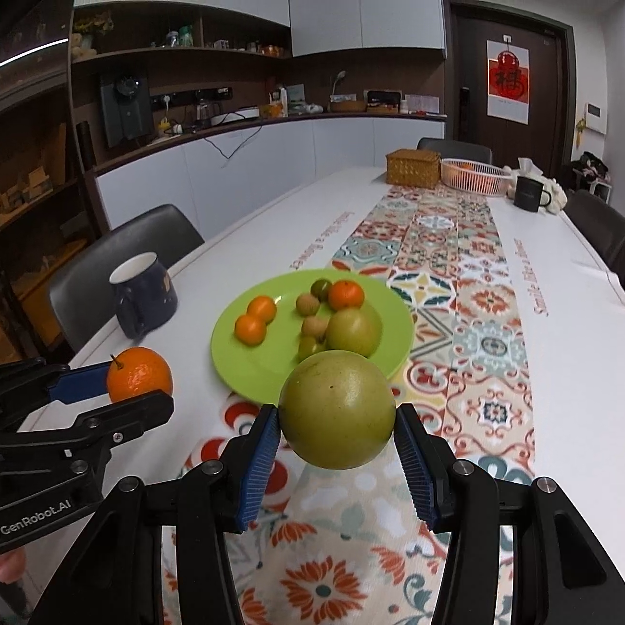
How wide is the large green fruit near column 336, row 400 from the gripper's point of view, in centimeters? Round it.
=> 4 cm
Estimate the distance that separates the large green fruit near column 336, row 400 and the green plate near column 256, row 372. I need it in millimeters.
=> 196 mm
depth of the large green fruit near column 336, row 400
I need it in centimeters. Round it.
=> 10 cm
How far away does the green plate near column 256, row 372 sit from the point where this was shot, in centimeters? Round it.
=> 28 cm
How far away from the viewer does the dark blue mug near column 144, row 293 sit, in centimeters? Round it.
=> 32 cm
